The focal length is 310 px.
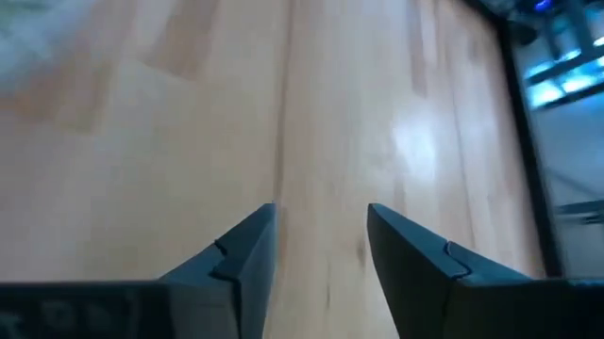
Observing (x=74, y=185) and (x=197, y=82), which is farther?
(x=197, y=82)

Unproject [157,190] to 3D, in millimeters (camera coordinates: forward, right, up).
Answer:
(153, -71, -11)

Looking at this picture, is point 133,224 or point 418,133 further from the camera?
point 418,133

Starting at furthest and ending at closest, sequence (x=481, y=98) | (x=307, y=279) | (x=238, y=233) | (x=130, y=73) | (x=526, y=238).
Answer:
(x=481, y=98)
(x=526, y=238)
(x=307, y=279)
(x=130, y=73)
(x=238, y=233)

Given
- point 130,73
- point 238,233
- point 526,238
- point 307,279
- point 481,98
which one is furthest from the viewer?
point 481,98

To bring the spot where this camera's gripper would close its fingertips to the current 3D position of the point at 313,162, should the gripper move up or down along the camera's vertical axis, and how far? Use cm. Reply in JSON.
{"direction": "up", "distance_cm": 2.3}

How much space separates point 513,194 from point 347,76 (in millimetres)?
271

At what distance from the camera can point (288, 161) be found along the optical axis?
0.659ft

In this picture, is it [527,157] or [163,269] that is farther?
[527,157]

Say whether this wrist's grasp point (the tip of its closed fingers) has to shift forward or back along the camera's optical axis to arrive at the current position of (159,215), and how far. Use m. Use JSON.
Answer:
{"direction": "forward", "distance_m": 0.041}

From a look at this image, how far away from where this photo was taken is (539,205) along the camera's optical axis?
0.379 metres

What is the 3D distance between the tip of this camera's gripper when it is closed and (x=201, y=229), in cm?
8.1

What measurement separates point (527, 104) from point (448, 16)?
0.564 feet

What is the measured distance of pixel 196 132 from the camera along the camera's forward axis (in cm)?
17.2

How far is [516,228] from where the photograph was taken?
0.352 m

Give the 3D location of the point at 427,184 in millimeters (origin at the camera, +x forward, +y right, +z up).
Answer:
(279, 116, -14)

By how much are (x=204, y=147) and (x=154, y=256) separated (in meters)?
0.062

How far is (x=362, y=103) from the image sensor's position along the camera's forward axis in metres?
0.258

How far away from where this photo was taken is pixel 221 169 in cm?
17.4

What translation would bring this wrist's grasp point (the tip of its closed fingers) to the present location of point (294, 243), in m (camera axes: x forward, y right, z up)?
(0.078, -0.013, -0.027)

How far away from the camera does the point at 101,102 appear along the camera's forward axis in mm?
149

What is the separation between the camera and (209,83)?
0.605ft

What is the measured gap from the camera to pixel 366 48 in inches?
11.09

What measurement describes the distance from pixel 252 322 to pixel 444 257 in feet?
0.155

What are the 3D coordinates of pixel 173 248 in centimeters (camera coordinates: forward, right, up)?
(15.0, -6.2, -3.9)

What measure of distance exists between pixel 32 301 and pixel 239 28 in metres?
0.205

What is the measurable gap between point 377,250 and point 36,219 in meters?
0.136
